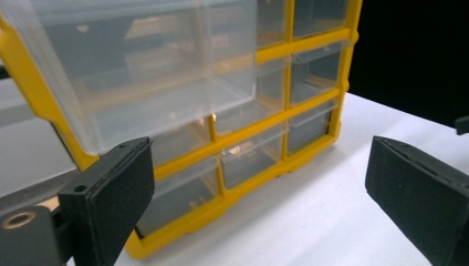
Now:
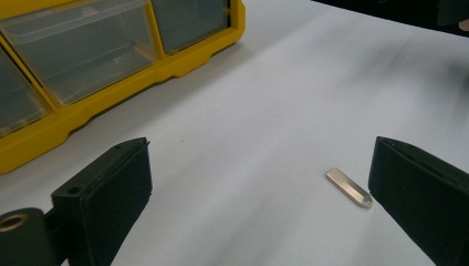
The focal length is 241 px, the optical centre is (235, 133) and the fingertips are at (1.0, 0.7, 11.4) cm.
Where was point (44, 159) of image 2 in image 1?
[211, 226]
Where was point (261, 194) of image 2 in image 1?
out of view
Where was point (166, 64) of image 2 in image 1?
[286, 164]
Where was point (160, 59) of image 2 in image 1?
[282, 160]
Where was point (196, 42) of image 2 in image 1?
[304, 146]
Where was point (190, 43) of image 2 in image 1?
[301, 147]
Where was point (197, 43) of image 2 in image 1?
[306, 147]
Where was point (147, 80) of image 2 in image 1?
[273, 175]
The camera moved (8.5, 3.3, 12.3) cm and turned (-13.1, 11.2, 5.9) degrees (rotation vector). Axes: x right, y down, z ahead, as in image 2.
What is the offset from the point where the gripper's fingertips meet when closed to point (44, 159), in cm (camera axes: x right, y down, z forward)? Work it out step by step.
Match in image 1: (211, 226)
Lens distortion: small
With the camera's turn undone = (211, 226) rotated by (13.1, -11.2, -5.9) degrees = (172, 173)
Disparity in x = 172 - 44 = 128 px
Pixels from centre = 172 - 235 = -63 px
Depth = (focal length · move right - pixels from centre · move ahead) / disparity = (241 · 8.5 - (-63) · 12.3) / 128 = (2048.5 - (-774.9)) / 128 = 2823.4 / 128 = 22.1 cm
Right of the camera ≈ -17.7 cm
Down from the camera ≈ 2.4 cm
Offset = (right, down, depth) - fingertips = (-17.7, 2.4, 22.1) - (1.0, 0.7, 11.4) = (-18.7, 1.7, 10.7) cm
If I closed now, would that point be between the fingertips? no
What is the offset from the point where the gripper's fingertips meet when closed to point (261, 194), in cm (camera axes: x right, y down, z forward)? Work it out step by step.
Match in image 1: out of view, so can't triangulate
Depth ≈ 19.0 cm
Right of the camera = (x - centre x) · depth / focal length = (261 - 235) · 19.0 / 241 = 2.0 cm
Down from the camera = (y - centre y) · depth / focal length = (194 - 133) · 19.0 / 241 = 4.8 cm
Offset = (right, down, depth) - fingertips = (2.0, 4.8, 19.0) - (1.0, 0.7, 11.4) = (1.0, 4.1, 7.6) cm
If I closed now, would that point be between the fingertips? no
